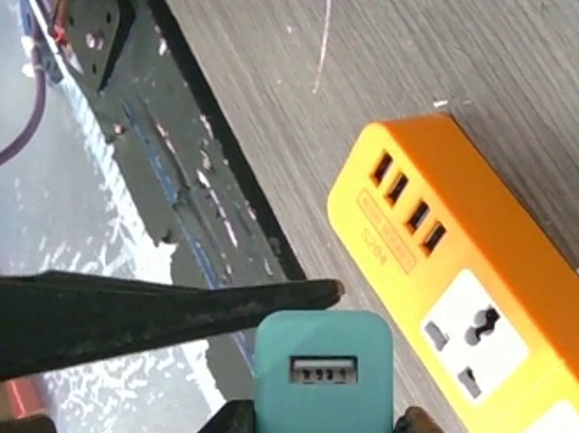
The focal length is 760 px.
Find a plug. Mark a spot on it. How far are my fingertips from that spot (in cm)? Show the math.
Where the fingertips would meet: at (322, 420), depth ≈ 14.9 cm
Plug: at (323, 349), depth ≈ 13.7 cm
Forward = object depth - fingertip depth = 13.7 - 14.9 = -1.2 cm
Right of the fingertips ≈ 0.0 cm
Down from the fingertips ≈ -1.4 cm
Total distance = √(forward² + right² + down²) = √((-1.2)² + 0.0² + (-1.4)²) = 1.8 cm
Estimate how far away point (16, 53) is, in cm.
58.9
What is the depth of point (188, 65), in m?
0.403
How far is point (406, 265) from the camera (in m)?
0.252
